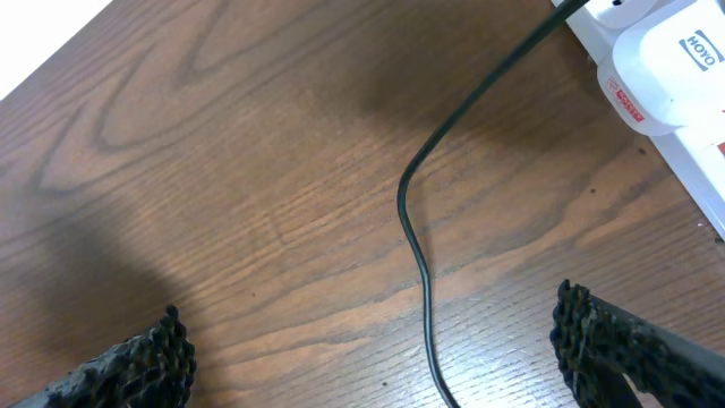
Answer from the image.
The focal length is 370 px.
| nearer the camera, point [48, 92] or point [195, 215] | point [195, 215] |
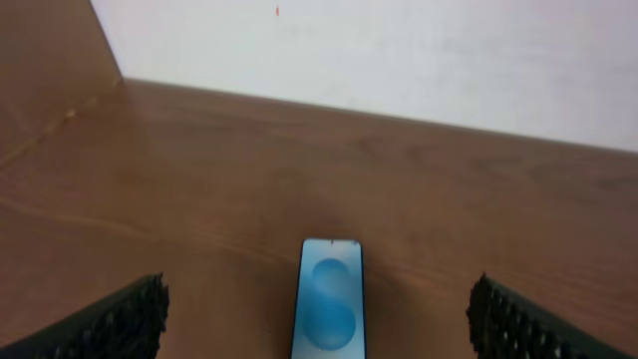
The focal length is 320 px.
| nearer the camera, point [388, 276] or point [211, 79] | point [388, 276] |
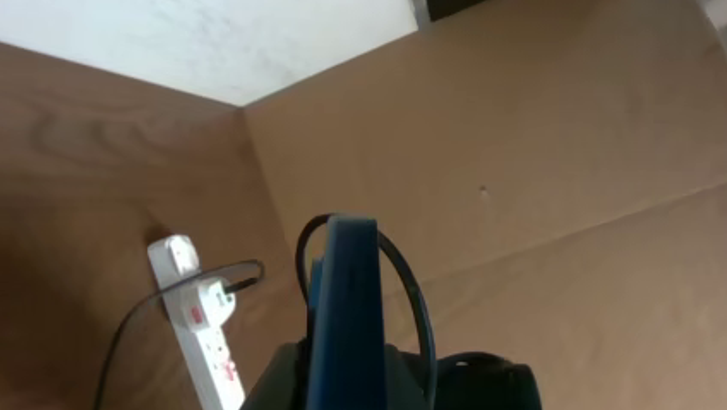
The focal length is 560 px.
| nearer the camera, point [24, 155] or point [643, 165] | point [24, 155] |
